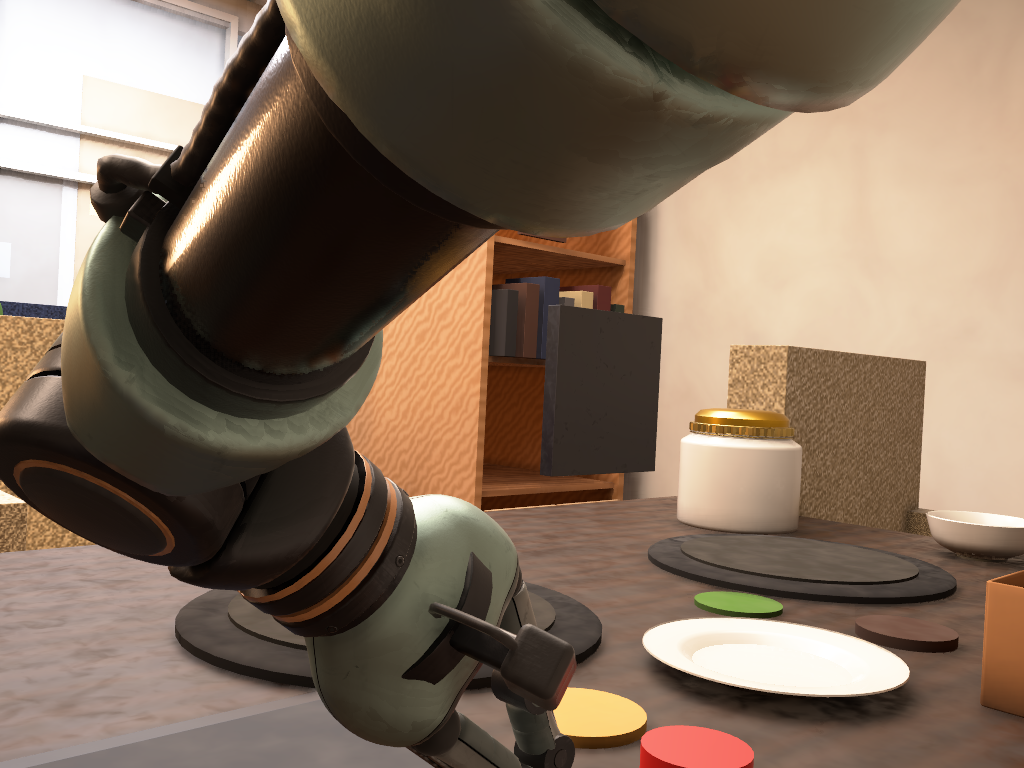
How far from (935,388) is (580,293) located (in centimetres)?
118.9

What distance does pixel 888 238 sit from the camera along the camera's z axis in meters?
2.96

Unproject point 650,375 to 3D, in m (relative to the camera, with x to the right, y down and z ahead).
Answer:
(0.446, -0.027, 2.958)

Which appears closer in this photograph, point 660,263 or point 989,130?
point 989,130

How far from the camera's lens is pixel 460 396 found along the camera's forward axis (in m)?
3.07

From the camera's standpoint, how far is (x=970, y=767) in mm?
609

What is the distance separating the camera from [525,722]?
0.37 metres

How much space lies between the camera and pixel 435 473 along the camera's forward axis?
3.16 meters

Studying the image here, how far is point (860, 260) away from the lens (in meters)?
3.03

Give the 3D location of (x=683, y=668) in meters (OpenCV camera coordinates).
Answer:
(0.137, 0.228, 0.735)

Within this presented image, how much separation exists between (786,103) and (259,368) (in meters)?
0.13

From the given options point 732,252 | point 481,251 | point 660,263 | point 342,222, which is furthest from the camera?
point 660,263

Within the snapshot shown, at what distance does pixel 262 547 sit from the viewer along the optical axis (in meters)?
0.27

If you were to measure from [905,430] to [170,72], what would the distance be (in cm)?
348.7

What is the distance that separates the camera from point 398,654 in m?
0.30

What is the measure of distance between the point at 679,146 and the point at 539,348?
3019 millimetres

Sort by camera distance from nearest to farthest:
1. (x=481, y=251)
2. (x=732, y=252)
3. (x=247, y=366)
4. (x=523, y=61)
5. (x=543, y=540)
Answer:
1. (x=523, y=61)
2. (x=247, y=366)
3. (x=543, y=540)
4. (x=481, y=251)
5. (x=732, y=252)

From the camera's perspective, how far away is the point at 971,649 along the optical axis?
0.90m

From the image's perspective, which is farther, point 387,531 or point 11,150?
point 11,150

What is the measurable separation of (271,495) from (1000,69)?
3.05 meters

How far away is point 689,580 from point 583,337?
1.63 m

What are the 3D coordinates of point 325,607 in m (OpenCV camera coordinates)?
(-0.058, 0.070, 0.287)

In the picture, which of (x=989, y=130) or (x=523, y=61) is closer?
(x=523, y=61)
